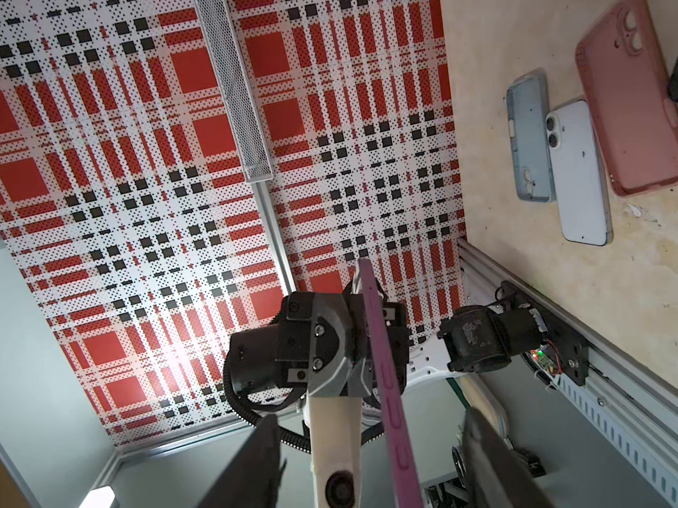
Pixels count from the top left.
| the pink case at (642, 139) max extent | 15 centimeters. |
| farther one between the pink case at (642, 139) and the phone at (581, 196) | The phone. |
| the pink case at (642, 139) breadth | 7 centimeters. |
